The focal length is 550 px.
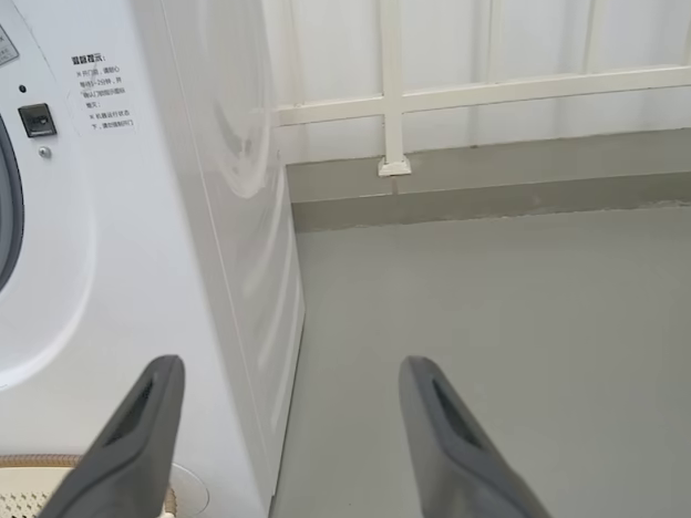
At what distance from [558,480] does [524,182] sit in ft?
2.527

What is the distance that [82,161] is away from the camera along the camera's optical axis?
0.377 m

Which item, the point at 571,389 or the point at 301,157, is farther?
the point at 301,157

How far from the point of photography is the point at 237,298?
1.727ft

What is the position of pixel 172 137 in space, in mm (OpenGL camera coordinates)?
(-122, 85, -382)

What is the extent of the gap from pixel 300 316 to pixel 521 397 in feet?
1.208

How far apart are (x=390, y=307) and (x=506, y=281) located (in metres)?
0.226

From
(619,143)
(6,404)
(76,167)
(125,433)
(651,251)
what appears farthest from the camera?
(619,143)

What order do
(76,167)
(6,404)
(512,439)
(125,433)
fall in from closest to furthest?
(125,433), (76,167), (6,404), (512,439)

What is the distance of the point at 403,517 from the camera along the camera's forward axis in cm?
60.9

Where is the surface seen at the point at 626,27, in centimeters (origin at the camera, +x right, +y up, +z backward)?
(60.2, 49.7, -130.6)

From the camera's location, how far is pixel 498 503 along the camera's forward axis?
7.3 cm

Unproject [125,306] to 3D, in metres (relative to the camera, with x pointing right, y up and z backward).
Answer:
(-0.184, -0.039, -0.434)

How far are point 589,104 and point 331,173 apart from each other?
0.670 meters

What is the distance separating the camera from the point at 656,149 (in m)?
1.362

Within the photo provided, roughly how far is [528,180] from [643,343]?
0.514m

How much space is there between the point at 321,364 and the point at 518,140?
0.971 meters

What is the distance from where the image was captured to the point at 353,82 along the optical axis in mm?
1408

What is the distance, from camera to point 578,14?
51.64 inches

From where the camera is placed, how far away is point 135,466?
7.6cm

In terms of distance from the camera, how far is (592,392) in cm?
77.2

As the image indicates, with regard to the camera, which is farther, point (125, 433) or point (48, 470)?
point (48, 470)
